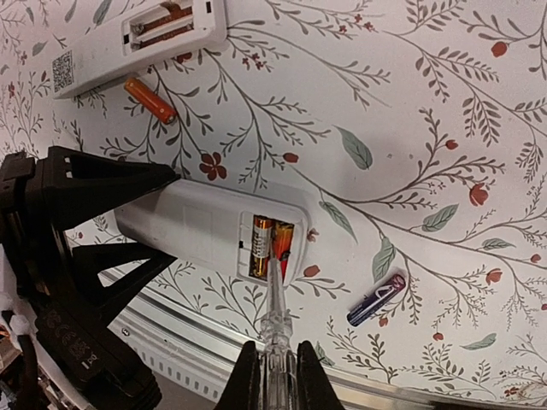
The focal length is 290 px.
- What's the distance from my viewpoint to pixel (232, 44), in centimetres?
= 14.5
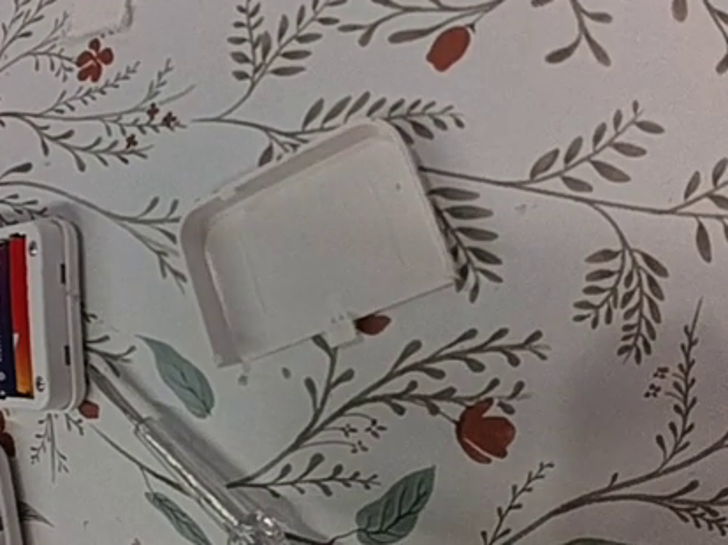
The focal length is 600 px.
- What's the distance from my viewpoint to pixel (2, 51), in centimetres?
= 17.0
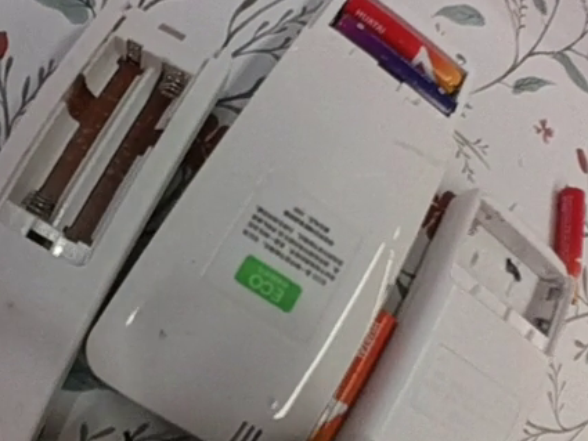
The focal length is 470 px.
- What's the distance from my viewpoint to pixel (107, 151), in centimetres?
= 9.7
